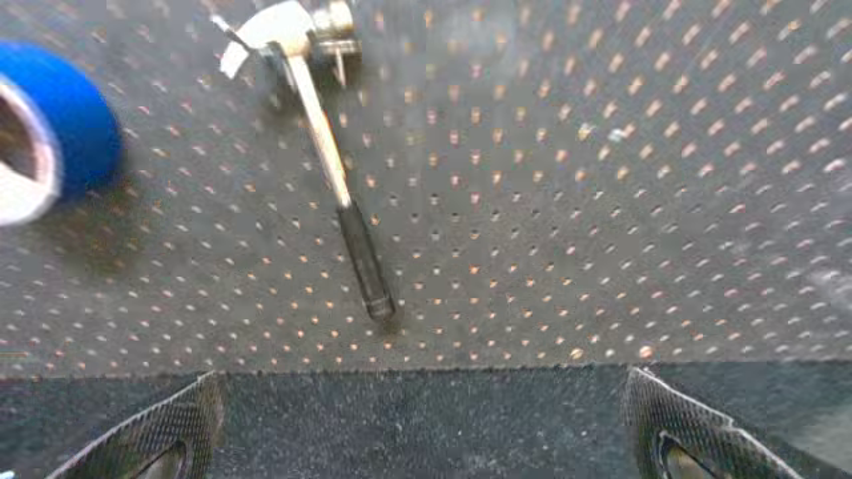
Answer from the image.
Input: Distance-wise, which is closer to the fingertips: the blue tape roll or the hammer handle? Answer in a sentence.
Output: The hammer handle — that one's closer.
